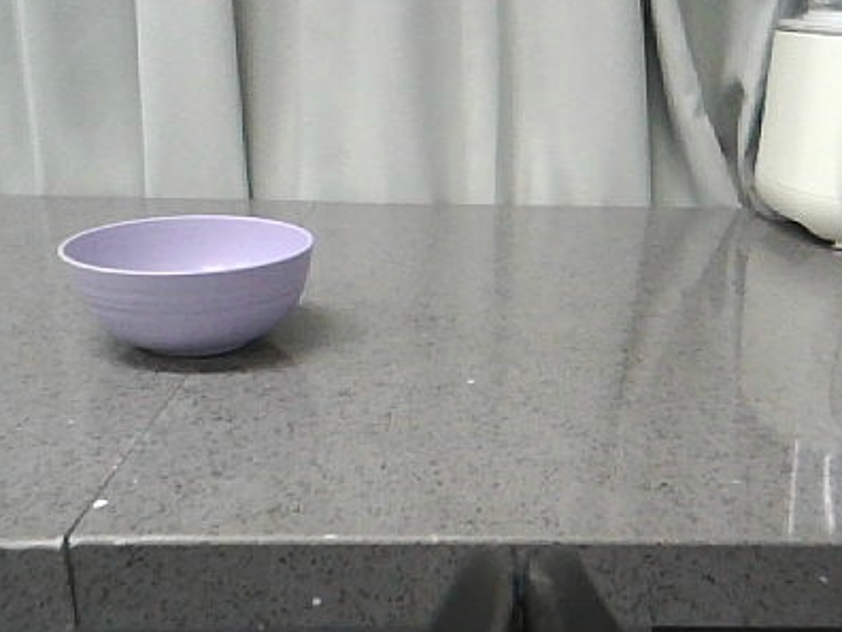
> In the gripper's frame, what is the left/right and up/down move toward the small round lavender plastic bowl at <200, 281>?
15.8 cm left, then 8.1 cm down
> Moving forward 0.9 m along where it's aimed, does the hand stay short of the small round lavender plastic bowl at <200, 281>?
nope
